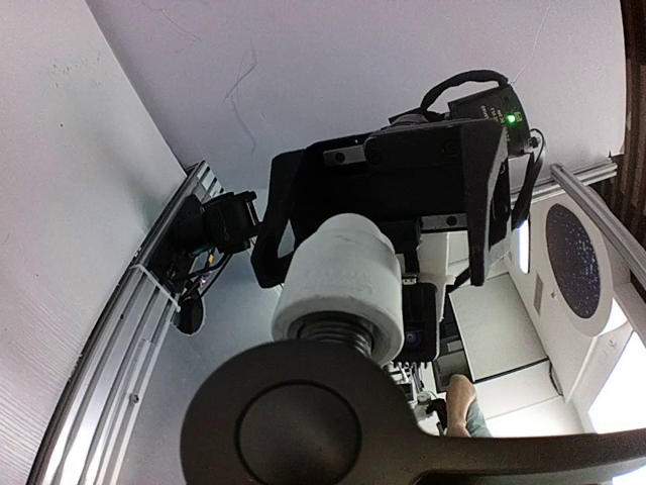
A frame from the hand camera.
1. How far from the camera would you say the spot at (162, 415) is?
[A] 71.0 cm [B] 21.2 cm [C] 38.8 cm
[C] 38.8 cm
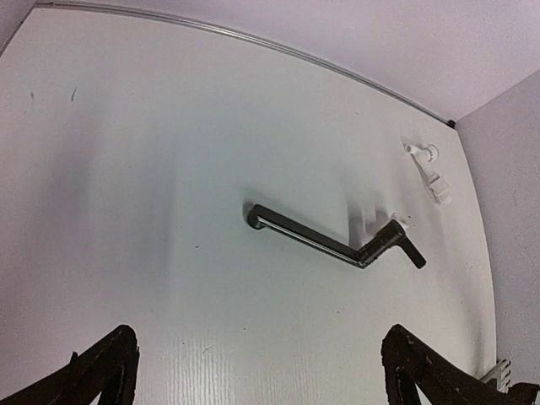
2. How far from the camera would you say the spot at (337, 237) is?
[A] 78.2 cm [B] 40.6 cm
[B] 40.6 cm
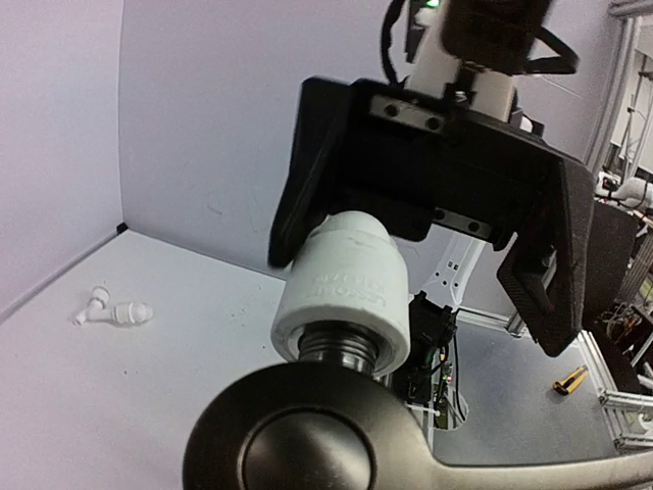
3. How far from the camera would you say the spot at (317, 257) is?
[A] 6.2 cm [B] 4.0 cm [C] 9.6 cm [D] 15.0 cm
[C] 9.6 cm
